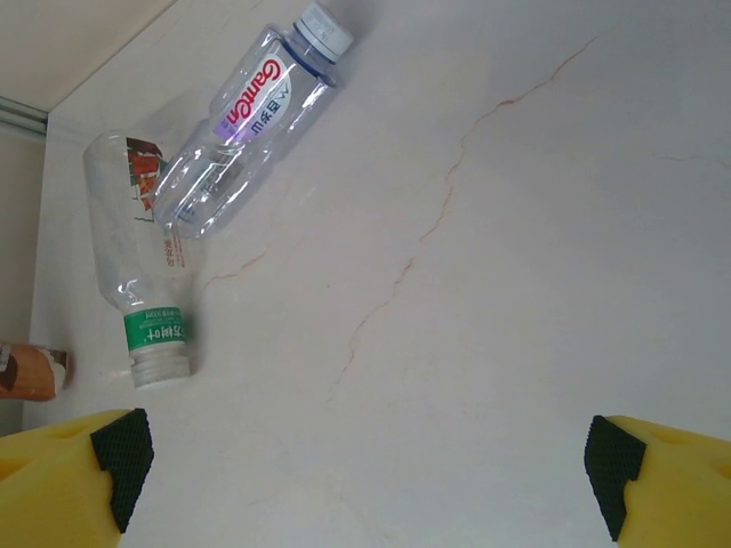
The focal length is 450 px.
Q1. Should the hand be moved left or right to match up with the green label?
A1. Left.

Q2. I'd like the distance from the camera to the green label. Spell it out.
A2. Thirty-three centimetres.

